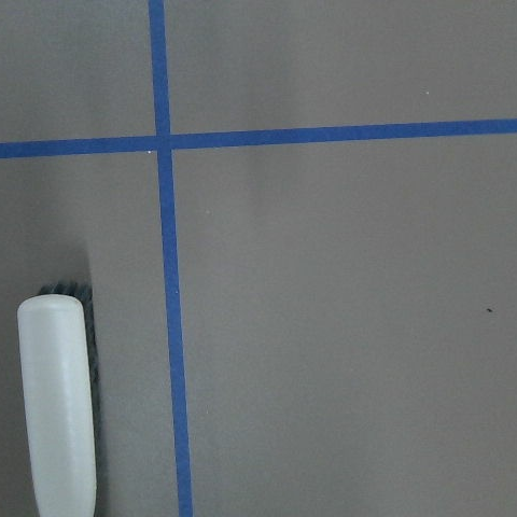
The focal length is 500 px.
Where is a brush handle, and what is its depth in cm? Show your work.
Position in the image: (53, 350)
Endpoints: (26, 409), (90, 403)
Apparent span = √((90 − 26)² + (409 − 403)²) = 64 px
Real span ≈ 3.7 cm
Depth = focal length × real span / apparent span = 500 × 3.7 / 64 = 28.9 cm
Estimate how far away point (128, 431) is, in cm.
35.2
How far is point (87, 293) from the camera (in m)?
0.34
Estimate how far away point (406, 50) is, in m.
0.34
